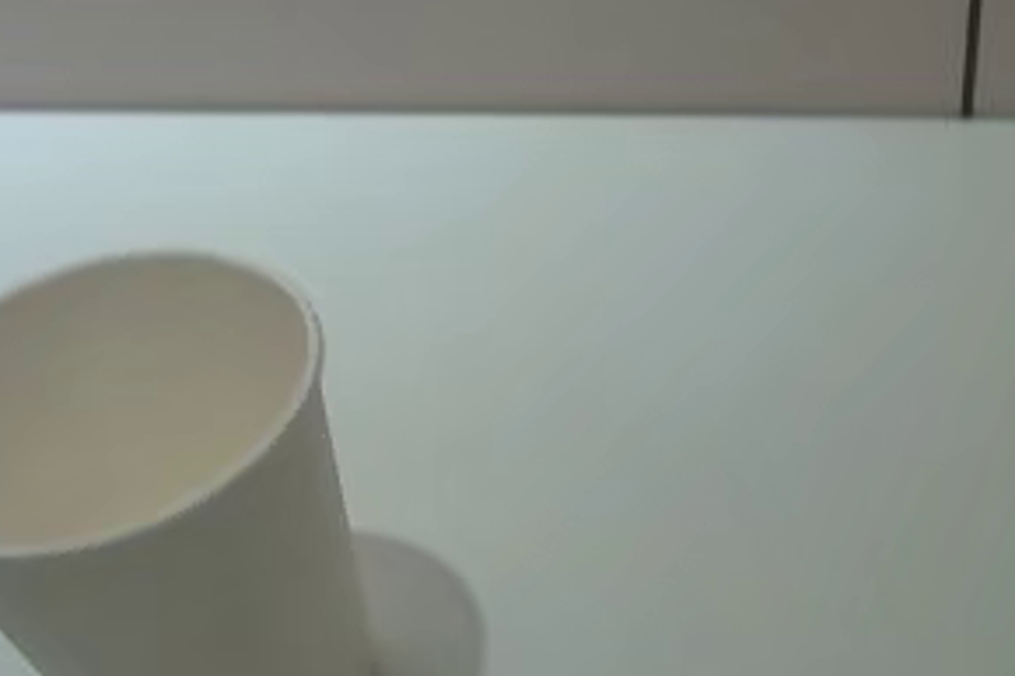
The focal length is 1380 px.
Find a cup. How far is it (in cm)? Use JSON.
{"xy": [106, 457], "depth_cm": 31.2}
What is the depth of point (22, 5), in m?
0.541
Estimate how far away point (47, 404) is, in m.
0.301
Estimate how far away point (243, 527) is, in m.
0.261
